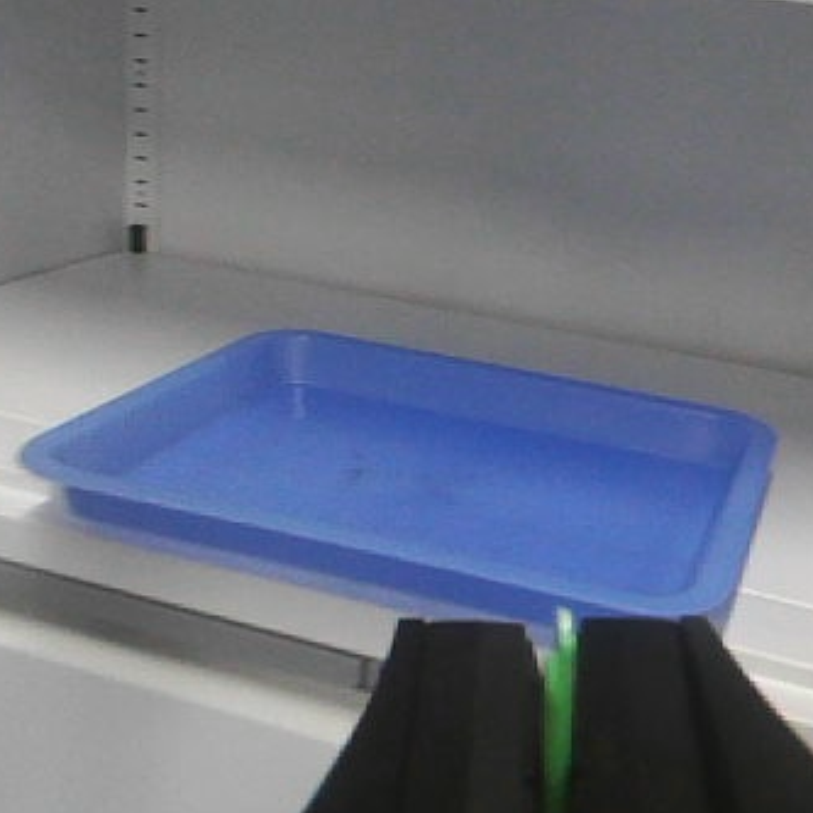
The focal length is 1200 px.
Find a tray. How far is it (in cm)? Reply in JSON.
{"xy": [494, 489], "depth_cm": 62.0}
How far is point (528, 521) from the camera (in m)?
0.59
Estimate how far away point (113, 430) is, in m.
0.59
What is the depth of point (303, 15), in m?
0.92
